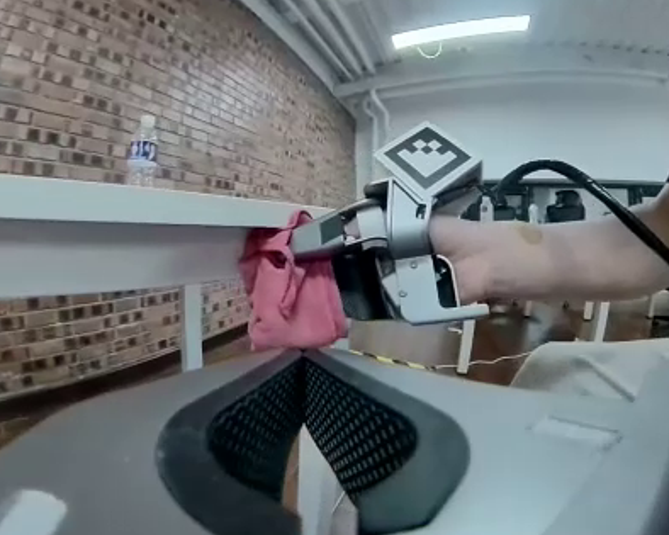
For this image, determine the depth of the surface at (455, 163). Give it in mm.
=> It's about 178 mm away.
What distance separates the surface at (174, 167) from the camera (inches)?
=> Its depth is about 40.3 in.
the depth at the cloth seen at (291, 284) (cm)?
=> I'd say 21.9 cm.
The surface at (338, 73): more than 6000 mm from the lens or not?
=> No.
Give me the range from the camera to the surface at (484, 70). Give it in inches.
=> It's about 85.1 in away.
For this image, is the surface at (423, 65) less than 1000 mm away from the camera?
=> No.
